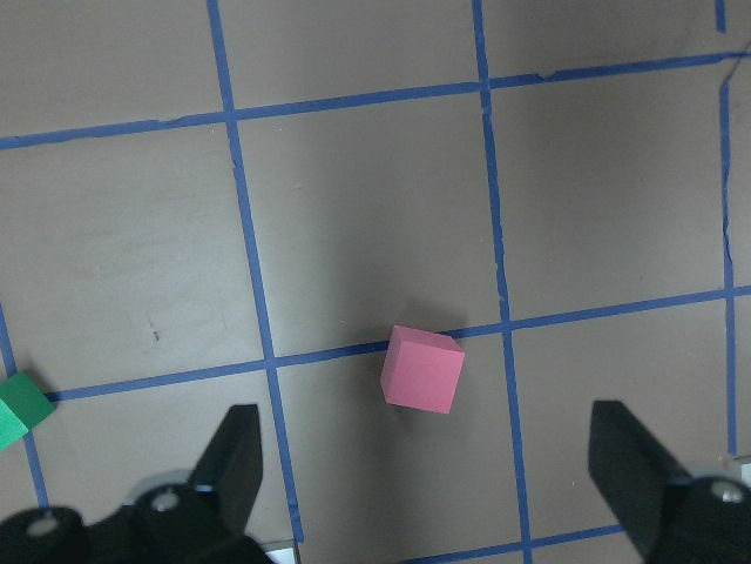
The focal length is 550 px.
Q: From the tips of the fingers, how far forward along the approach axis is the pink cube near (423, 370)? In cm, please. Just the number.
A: 31.1
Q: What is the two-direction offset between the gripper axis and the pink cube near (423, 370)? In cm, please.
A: 1.6 right, then 10.7 down
